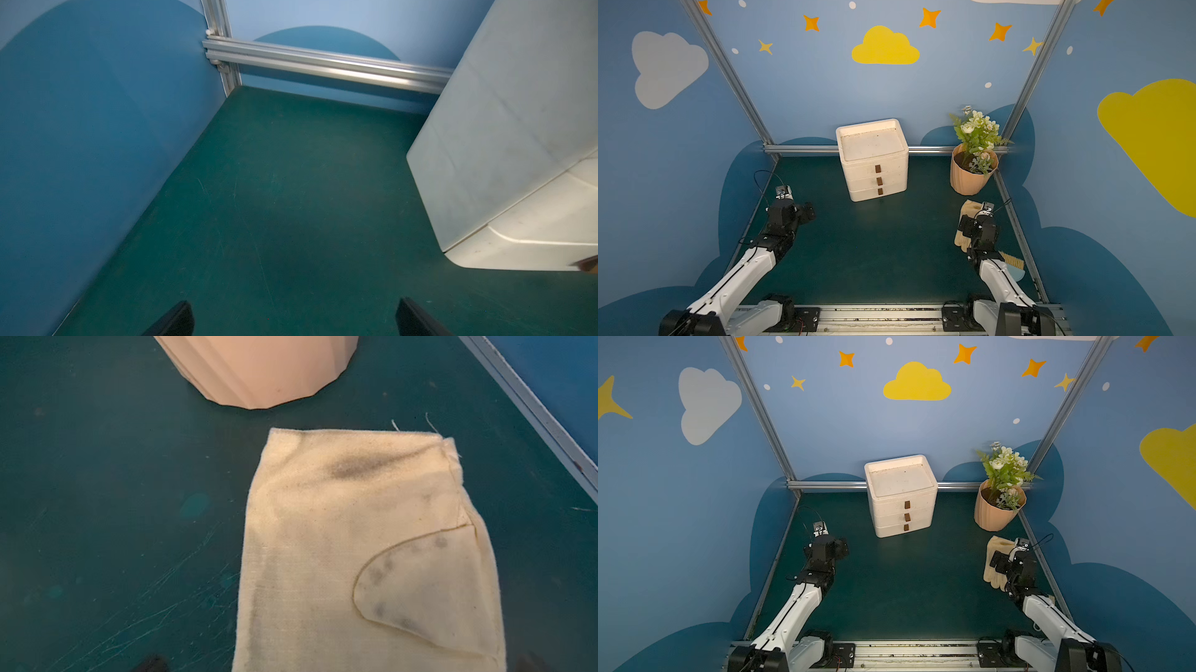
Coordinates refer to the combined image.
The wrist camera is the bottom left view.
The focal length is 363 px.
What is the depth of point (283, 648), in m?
0.186
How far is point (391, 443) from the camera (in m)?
0.250
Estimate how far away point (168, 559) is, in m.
0.221
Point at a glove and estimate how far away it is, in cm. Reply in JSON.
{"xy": [356, 562], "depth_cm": 20.7}
